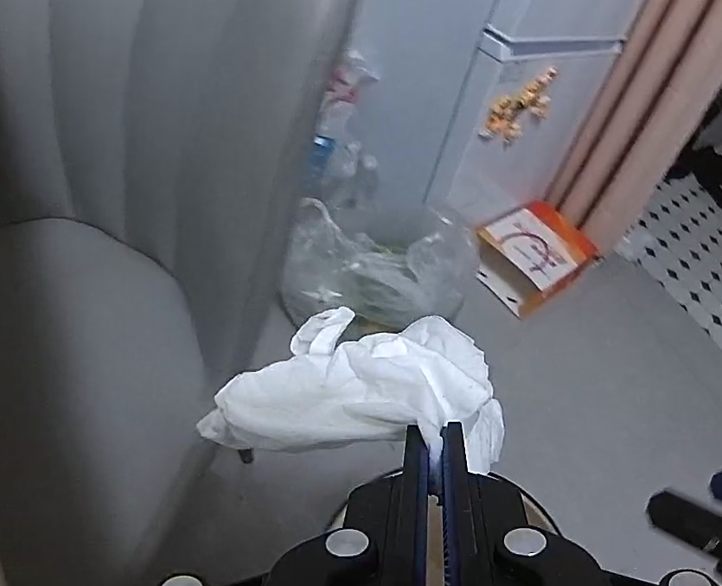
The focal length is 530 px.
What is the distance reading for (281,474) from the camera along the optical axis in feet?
2.805

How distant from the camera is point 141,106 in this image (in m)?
0.446

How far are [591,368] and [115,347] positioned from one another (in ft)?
3.289

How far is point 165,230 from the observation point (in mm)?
505

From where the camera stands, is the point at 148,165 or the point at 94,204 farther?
the point at 94,204

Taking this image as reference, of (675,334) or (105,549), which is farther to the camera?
(675,334)

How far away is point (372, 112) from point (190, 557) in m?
0.903

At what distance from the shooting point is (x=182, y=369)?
1.524 ft

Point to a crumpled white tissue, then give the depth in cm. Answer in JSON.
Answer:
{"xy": [359, 392], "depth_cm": 13.5}

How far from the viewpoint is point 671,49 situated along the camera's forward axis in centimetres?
89.2

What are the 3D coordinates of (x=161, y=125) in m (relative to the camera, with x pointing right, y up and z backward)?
(-0.182, 0.149, -0.439)

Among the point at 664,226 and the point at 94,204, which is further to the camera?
the point at 664,226

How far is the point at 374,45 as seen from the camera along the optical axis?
0.983 metres

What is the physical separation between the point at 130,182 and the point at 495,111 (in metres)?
0.625

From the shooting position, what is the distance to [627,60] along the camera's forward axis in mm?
986

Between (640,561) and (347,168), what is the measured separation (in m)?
0.965

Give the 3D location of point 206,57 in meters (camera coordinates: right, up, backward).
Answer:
(-0.126, 0.184, -0.379)

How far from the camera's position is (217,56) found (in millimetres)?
369
